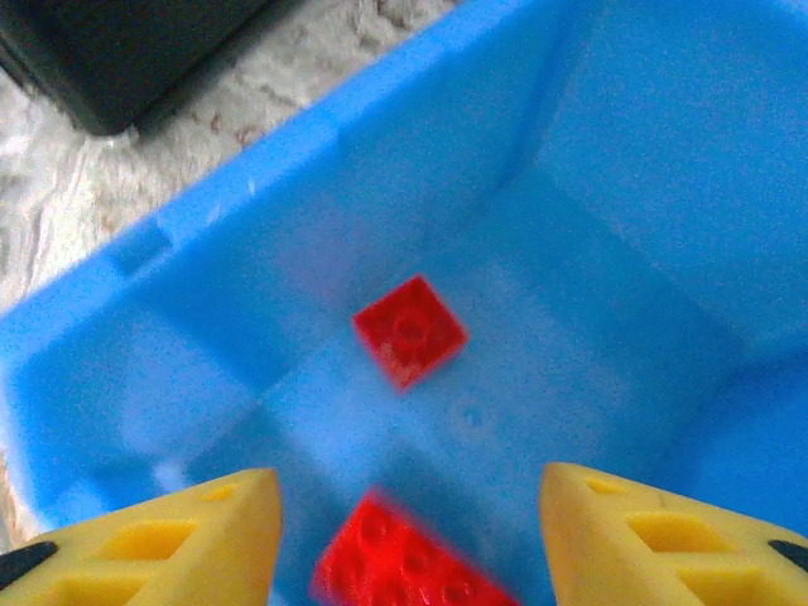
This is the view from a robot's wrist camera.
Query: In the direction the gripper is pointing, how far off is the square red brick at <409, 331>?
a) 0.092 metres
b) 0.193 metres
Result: a)
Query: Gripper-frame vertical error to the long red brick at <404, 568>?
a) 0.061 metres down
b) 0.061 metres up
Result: a)
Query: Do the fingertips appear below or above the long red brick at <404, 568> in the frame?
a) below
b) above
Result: b)
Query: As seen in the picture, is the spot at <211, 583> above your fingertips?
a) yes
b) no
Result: b)
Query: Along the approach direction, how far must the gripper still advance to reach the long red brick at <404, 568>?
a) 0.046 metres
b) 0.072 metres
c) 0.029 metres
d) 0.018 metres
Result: c)
